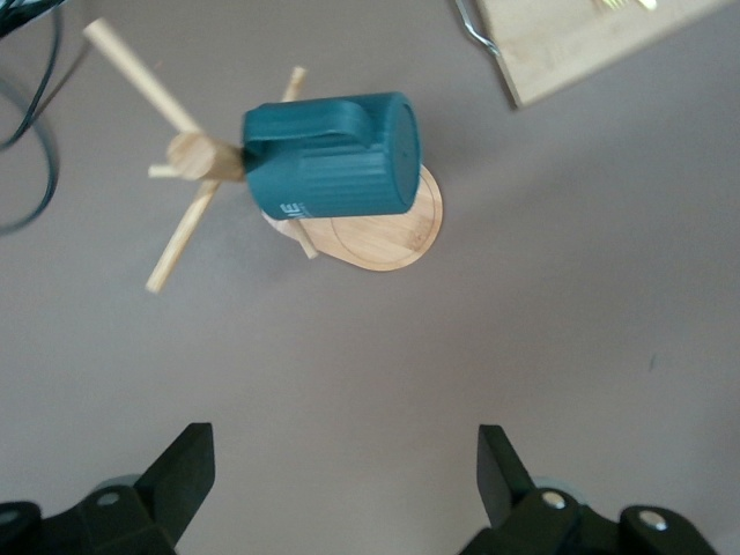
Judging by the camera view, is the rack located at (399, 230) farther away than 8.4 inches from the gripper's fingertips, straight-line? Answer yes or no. yes
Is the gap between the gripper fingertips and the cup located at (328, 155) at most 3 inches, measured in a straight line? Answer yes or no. no
